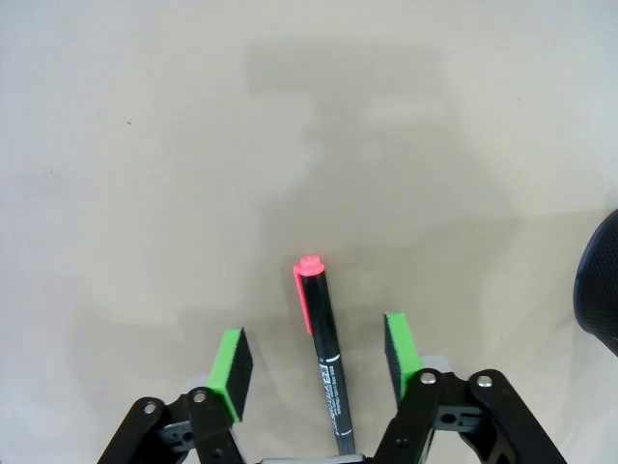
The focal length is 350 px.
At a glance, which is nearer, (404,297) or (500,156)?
(500,156)

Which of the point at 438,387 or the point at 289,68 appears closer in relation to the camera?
the point at 438,387

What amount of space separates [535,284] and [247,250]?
0.462 ft

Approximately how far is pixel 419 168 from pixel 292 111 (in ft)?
0.18

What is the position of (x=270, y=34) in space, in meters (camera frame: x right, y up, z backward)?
(-0.016, 0.082, -0.124)

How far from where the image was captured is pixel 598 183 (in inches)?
5.22

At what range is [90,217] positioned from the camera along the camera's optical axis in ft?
0.49

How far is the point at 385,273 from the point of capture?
151 mm

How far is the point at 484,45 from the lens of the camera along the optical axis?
0.392ft

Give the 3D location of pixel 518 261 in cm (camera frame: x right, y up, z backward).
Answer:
(9.8, -1.0, -14.7)

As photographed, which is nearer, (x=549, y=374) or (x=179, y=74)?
(x=179, y=74)

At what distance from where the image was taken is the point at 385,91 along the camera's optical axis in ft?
0.42

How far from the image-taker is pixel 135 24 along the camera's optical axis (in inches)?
4.82

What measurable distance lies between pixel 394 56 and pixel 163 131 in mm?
101

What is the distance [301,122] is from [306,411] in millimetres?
147

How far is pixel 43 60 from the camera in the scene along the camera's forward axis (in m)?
0.13

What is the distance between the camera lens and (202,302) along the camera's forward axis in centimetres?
15.9

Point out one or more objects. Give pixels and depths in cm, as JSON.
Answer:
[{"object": "black pen", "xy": [327, 378], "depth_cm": 15.7}, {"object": "pen holder", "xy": [603, 291], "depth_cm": 12.9}]
